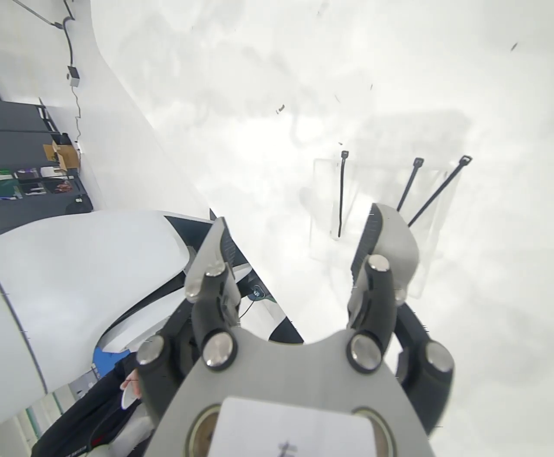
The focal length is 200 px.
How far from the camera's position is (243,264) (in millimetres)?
664

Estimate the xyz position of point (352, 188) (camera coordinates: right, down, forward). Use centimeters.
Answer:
(5.5, -2.4, 18.0)

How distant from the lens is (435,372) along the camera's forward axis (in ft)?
0.197

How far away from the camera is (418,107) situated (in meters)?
0.138

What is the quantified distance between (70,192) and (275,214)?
5.093 metres

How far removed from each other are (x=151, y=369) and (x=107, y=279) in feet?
1.004

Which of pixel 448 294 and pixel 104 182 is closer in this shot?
pixel 448 294

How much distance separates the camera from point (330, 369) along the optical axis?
2.14 inches

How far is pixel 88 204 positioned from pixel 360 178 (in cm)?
523.0

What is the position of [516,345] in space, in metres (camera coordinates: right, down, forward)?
(0.166, 0.098, 0.143)

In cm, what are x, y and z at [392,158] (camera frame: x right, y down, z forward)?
(8.0, -4.4, 15.5)

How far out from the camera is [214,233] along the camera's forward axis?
0.367 ft

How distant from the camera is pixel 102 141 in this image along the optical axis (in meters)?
2.461

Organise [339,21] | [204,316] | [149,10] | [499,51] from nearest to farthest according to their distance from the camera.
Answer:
[204,316], [499,51], [339,21], [149,10]

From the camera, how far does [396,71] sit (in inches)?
5.47

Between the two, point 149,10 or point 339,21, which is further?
point 149,10

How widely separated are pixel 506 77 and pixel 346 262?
0.575ft

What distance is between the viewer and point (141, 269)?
0.306 metres

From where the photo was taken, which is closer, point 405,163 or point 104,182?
point 405,163

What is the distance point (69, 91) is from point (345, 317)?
4.249 metres

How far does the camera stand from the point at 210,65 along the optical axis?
9.28 inches

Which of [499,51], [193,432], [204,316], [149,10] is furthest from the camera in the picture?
[149,10]

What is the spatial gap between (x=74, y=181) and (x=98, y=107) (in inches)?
85.64
